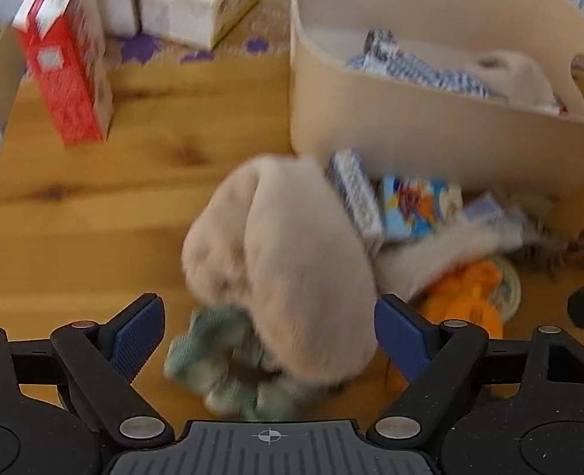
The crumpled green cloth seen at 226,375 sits 9 in from the camera.
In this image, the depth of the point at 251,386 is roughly 9 in.
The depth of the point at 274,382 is 9 in.
